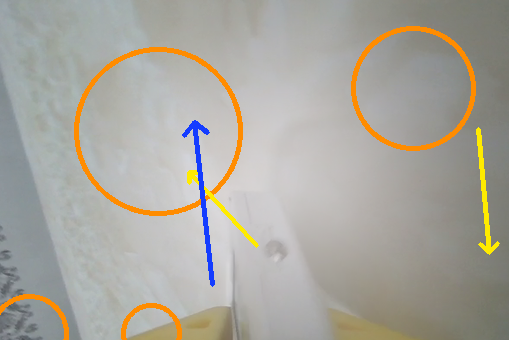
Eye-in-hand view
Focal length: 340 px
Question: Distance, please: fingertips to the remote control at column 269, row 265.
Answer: ~0.031 m.

